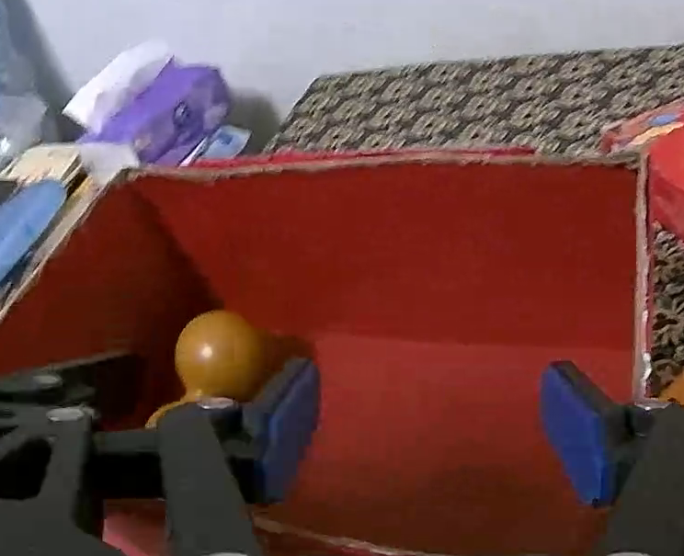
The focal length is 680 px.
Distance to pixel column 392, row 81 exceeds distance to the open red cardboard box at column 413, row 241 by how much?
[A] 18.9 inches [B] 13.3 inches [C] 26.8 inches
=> B
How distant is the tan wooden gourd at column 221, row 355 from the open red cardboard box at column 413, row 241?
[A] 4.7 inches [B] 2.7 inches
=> A
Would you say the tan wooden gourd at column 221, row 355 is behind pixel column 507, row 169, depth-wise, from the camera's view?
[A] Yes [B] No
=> A
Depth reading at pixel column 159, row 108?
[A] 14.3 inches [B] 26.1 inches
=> B
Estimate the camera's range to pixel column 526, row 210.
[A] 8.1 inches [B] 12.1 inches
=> B
